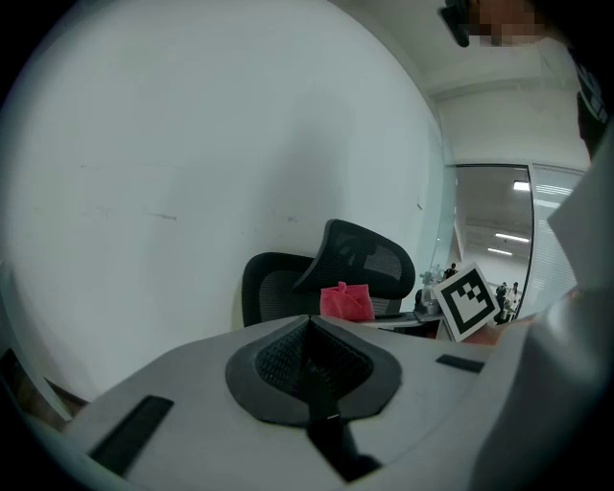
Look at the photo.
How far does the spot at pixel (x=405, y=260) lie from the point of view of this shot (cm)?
about 36.2 centimetres
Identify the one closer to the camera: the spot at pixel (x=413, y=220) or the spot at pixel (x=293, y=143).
the spot at pixel (x=293, y=143)
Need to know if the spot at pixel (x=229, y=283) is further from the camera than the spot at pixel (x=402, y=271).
no
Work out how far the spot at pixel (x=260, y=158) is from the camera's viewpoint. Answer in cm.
about 29.7 centimetres
